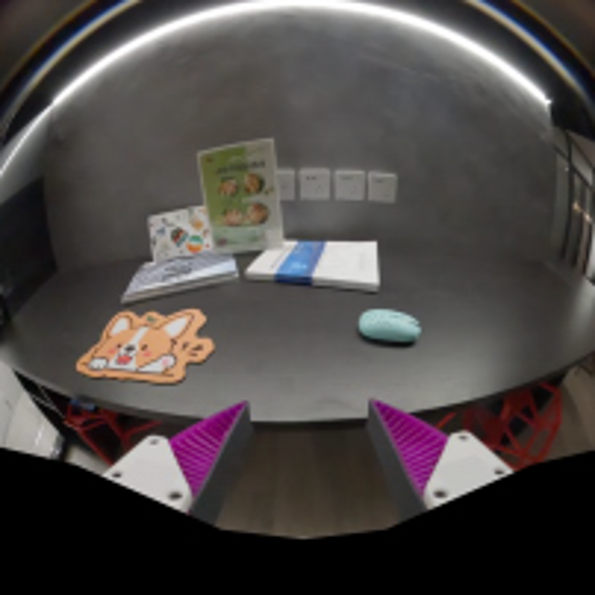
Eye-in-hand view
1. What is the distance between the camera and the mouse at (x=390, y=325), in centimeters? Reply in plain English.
About 39 cm.
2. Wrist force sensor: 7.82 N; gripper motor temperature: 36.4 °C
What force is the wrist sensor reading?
The wrist force sensor reads 7.82 N.
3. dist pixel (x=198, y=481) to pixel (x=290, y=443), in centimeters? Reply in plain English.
Around 130 cm.
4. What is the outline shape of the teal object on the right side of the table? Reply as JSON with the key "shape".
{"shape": "oval"}
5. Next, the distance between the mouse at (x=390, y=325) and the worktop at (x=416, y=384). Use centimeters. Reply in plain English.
I'd say 11 cm.
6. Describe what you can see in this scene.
A dark table stands against a grey wall with a row of white wall plates. On it are a corgi-shaped mat, a teal computer mouse, a green printed sign and some books or boxes. Two gripper fingers with purple ribbed pads reach in from the bottom.
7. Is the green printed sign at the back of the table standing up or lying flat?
Standing upright
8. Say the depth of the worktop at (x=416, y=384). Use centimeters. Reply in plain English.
31 cm or so.
